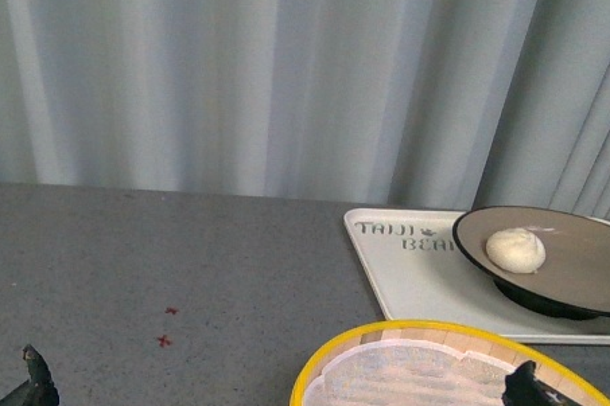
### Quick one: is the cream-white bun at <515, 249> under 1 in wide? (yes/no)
no

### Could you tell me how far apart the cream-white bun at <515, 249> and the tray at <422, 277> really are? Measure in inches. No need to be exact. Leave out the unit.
4

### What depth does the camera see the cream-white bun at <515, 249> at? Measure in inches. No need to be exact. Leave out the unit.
23

